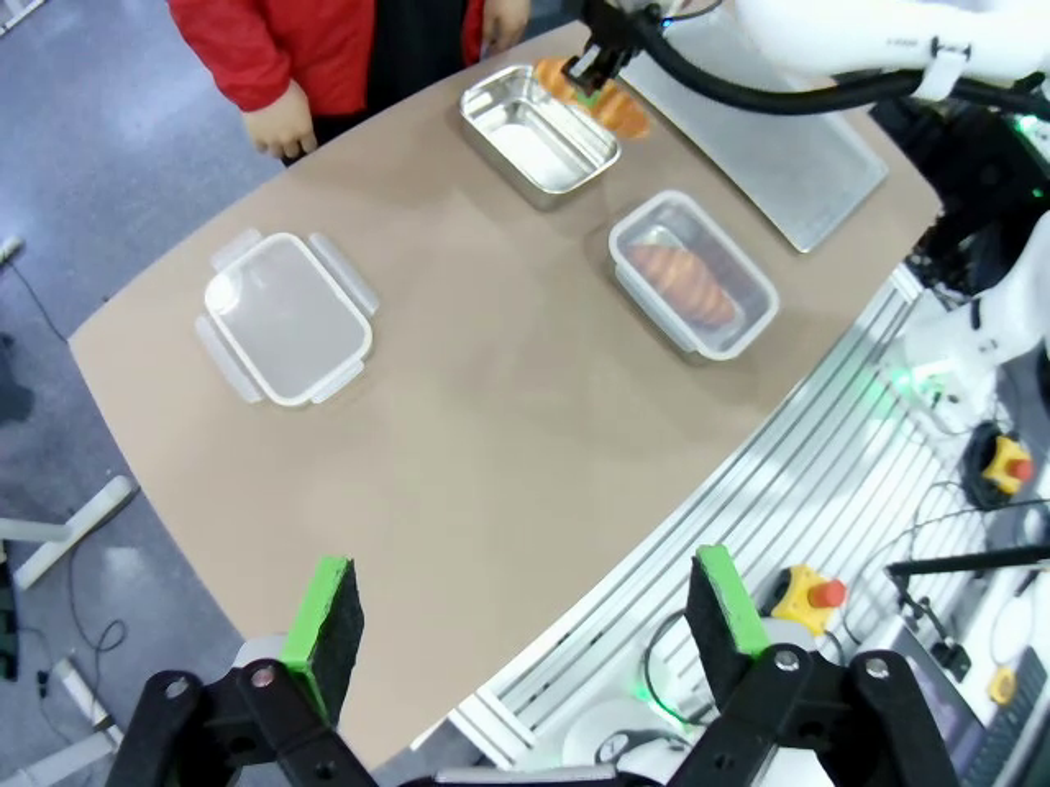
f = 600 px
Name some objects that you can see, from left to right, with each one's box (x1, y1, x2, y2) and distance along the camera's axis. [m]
- clear plastic lid: [205, 233, 372, 407], 0.597 m
- metal container: [459, 66, 620, 210], 0.703 m
- clear plastic container: [609, 190, 779, 361], 0.673 m
- metal tray: [622, 8, 889, 252], 0.767 m

